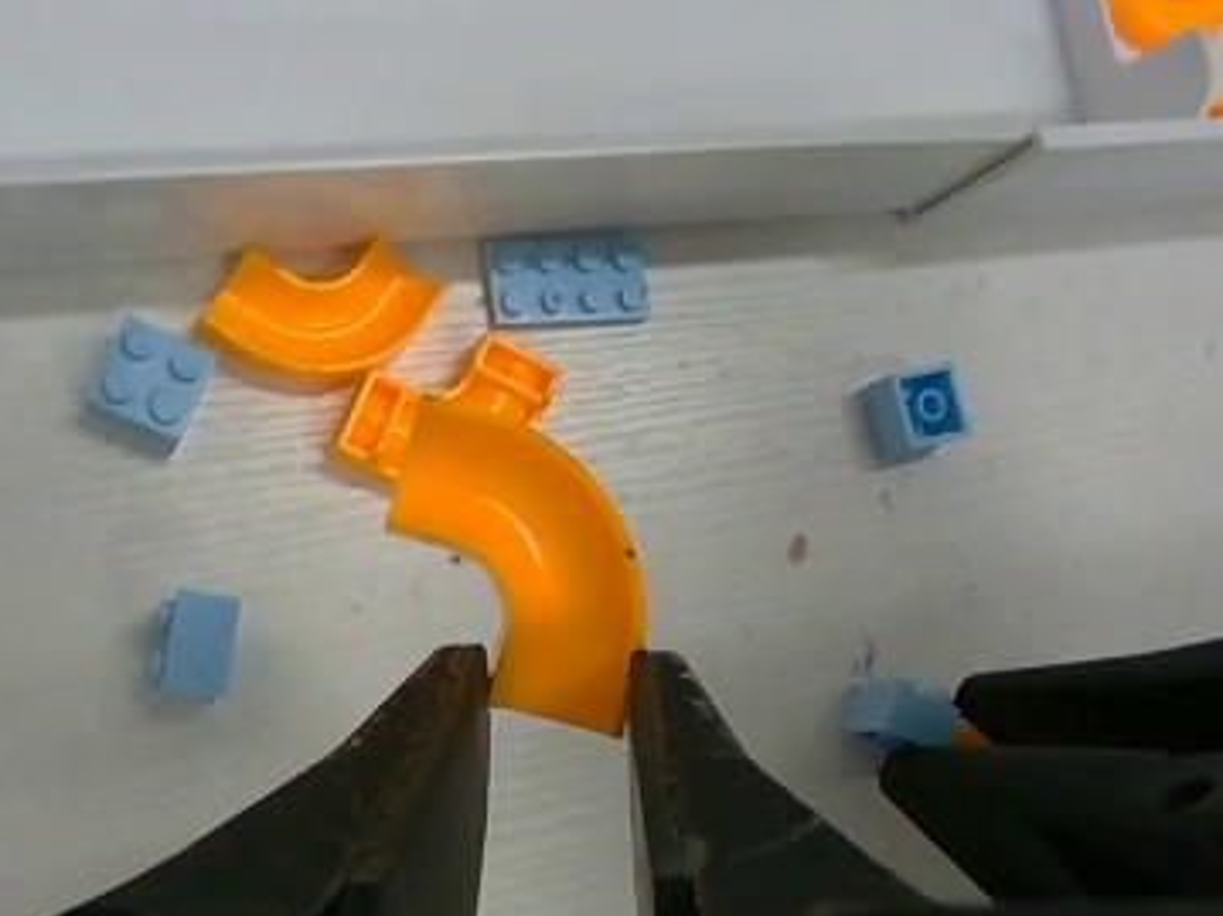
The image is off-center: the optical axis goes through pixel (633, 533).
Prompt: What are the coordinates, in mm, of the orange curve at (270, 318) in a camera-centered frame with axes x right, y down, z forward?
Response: (-62, -37, 227)

